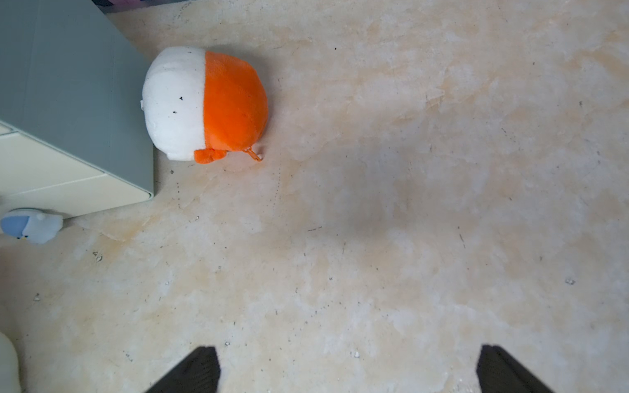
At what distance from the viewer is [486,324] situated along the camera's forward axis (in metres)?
0.201

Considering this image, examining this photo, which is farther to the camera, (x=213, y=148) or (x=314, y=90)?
(x=314, y=90)

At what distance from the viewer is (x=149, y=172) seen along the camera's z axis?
0.833 ft

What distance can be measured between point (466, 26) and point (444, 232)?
212 millimetres

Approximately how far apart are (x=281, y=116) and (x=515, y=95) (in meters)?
0.227

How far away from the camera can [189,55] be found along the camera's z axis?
0.744ft

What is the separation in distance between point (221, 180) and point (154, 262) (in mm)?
86

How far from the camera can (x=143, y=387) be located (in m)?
0.217

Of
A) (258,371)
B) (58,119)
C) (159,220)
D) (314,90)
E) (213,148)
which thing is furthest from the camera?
(314,90)

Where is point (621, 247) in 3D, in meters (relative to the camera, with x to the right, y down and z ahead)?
(0.250, 0.039, 0.206)

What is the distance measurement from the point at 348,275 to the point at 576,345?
0.176 m

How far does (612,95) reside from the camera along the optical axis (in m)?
0.247

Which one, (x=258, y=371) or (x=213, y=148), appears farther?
(x=213, y=148)

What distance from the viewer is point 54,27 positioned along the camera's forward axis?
0.620 ft

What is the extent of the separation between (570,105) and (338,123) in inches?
8.67

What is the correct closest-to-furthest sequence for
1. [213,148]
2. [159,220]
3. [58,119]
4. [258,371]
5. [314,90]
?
[58,119], [258,371], [213,148], [159,220], [314,90]

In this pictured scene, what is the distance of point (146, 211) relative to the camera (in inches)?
10.29

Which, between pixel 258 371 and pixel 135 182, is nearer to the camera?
pixel 258 371

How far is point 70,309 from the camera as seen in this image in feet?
0.796

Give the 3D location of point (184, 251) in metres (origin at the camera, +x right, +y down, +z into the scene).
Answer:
(-0.111, 0.044, 0.246)

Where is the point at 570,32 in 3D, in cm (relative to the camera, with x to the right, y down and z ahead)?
(26.6, -15.9, 27.4)

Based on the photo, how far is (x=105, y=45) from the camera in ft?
0.754

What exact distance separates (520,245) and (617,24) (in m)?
0.258
